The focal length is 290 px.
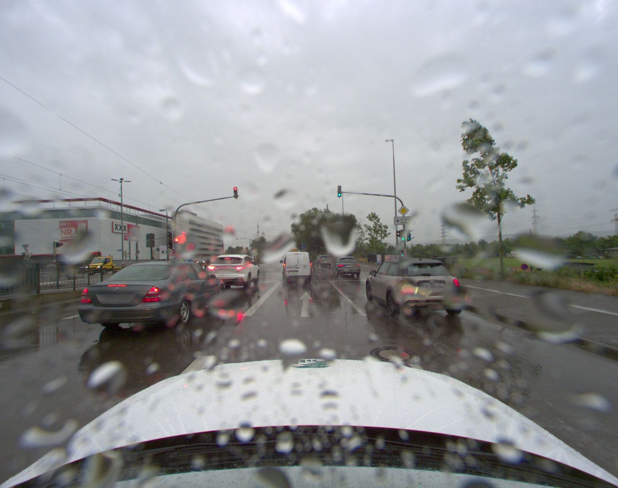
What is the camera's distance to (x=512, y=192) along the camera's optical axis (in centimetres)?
1373

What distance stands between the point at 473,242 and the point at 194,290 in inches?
751

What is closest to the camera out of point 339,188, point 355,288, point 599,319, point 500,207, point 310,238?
point 599,319

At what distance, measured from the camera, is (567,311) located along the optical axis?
22.0 ft

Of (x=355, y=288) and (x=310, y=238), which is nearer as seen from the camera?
(x=355, y=288)

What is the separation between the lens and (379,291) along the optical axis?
8.31 meters

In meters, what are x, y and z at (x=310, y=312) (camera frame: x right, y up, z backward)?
(0.08, -3.71, -15.82)

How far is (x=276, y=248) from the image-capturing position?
1600 centimetres

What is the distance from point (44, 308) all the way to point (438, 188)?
71.4 feet

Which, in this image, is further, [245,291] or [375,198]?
[375,198]

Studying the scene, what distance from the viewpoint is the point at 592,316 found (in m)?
6.05

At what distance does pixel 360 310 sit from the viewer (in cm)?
805

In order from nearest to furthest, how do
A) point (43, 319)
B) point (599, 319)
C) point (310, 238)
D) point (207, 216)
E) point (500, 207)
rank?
point (599, 319)
point (43, 319)
point (207, 216)
point (500, 207)
point (310, 238)

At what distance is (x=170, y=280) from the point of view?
594 cm

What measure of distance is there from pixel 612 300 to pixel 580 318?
2600 mm

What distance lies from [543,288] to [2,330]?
16485mm

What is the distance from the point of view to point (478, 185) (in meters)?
15.5

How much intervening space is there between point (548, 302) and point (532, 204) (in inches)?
323

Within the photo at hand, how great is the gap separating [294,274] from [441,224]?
38.2 feet

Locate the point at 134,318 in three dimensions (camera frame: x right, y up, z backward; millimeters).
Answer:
(-3256, -1371, -5275)

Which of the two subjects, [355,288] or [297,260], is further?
[355,288]

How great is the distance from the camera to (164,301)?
5.54 meters

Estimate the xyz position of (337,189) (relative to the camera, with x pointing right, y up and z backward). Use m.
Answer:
(2.07, 3.97, -21.52)
